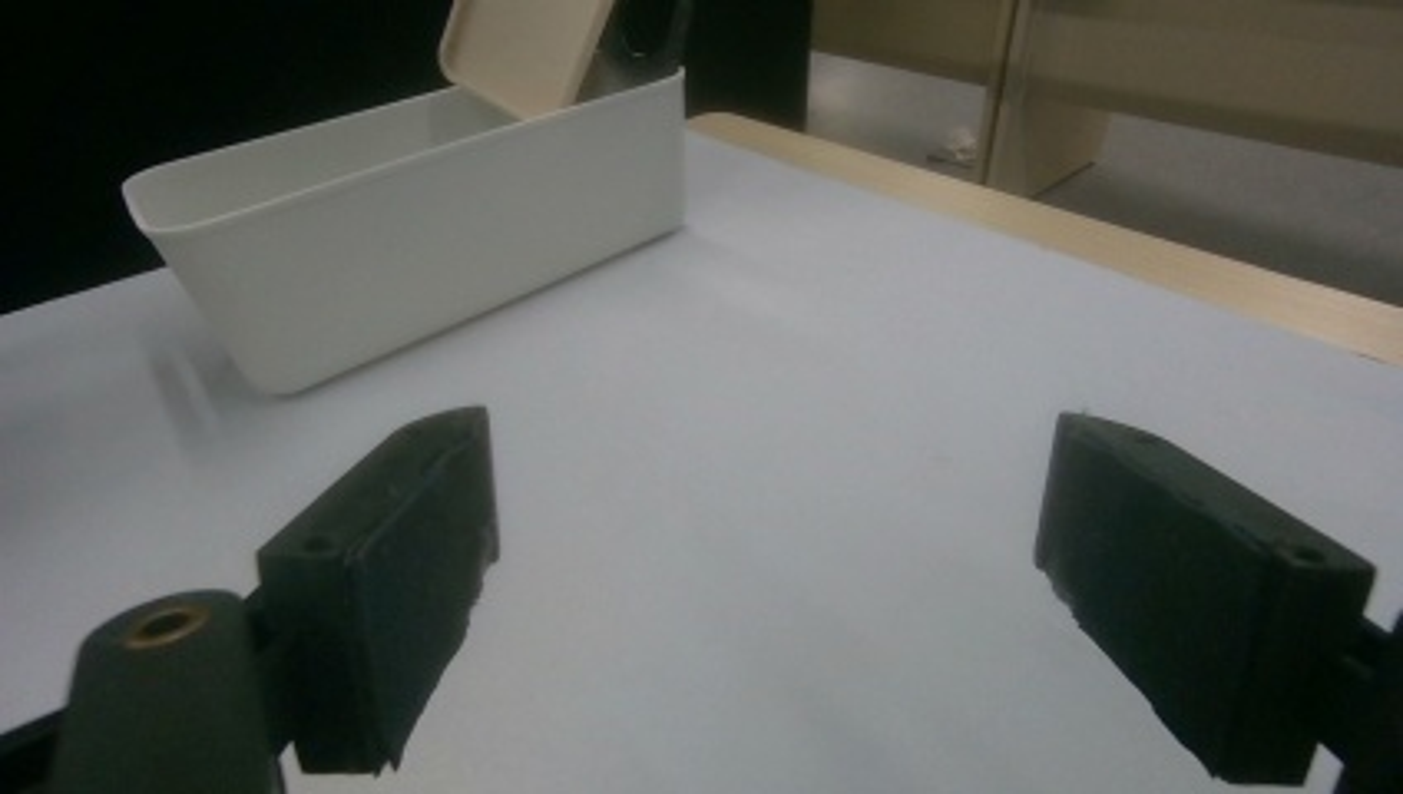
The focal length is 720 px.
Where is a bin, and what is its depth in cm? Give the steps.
Pixel: (411, 233)
Opposite edges: (181, 281), (682, 65)
Size in pixels = sqrt((682 - 181)^2 + (281 - 65)^2) = 546 px
Physical size ≈ 27.4 cm
Distance from the camera = focal length * physical size / size in pixels = 720 * 27.4 / 546 = 36.1 cm
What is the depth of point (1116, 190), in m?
2.020
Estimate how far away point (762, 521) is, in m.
0.271
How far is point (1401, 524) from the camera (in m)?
0.248
